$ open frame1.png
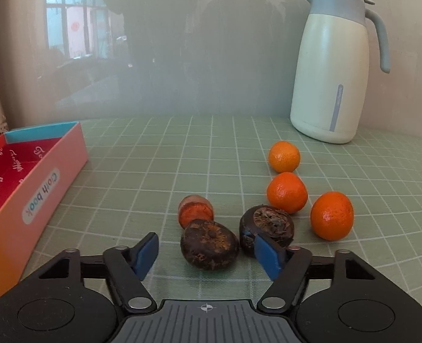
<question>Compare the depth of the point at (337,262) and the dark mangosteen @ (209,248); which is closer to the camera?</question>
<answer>The point at (337,262)</answer>
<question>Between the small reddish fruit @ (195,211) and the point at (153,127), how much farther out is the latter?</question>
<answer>Roughly 8 inches</answer>
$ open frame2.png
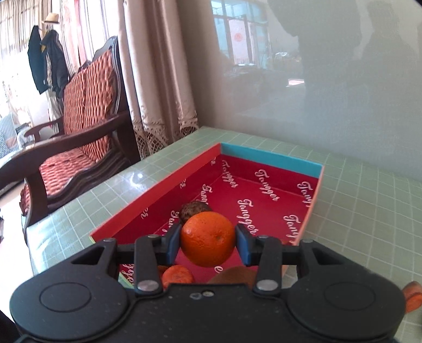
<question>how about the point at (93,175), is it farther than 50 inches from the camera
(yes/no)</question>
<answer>No</answer>
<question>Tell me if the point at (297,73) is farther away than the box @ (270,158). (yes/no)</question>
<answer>Yes</answer>
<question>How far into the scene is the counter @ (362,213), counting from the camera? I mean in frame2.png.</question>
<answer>Roughly 9 inches</answer>
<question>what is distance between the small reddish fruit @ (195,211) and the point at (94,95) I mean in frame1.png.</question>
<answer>Roughly 17 inches</answer>
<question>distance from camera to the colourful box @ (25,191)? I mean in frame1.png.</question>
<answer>Roughly 6 inches</answer>
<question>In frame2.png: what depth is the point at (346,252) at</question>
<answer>Roughly 7 inches</answer>
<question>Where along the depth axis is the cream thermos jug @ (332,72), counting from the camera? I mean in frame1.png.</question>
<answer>Roughly 11 inches</answer>
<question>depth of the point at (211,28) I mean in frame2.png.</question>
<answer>Roughly 18 inches</answer>
